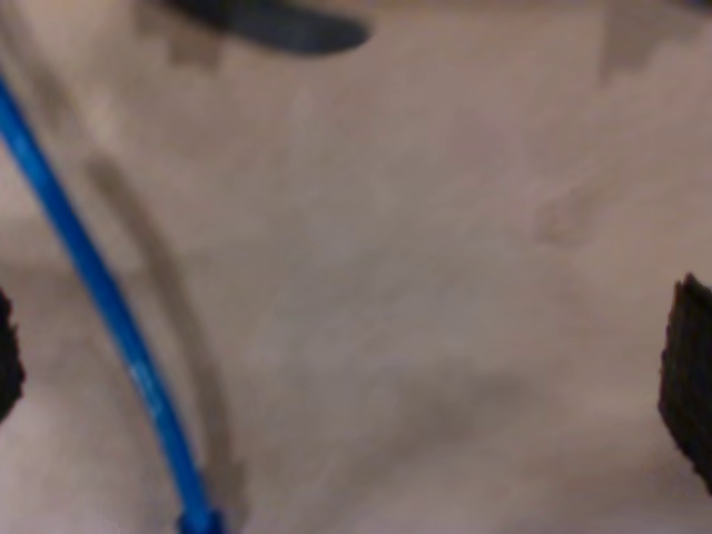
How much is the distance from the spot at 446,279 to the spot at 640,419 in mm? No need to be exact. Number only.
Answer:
87
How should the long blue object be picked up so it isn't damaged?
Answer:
Gently, without sharp bends
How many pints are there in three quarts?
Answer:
6 pints
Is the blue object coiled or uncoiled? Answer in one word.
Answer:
Uncoiled
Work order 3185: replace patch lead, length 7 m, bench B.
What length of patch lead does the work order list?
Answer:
7 m
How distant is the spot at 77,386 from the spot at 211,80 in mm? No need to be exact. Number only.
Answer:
112
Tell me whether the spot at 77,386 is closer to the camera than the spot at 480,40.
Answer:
no
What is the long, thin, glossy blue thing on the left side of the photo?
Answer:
A blue cable
